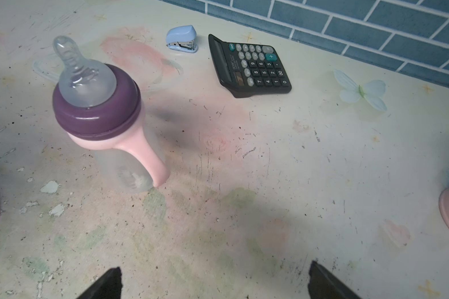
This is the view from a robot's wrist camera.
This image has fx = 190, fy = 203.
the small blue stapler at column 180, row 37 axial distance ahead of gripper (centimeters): 38
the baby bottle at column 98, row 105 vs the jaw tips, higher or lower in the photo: higher
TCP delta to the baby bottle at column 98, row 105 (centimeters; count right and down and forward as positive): [-9, -6, 9]
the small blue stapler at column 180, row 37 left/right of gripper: left
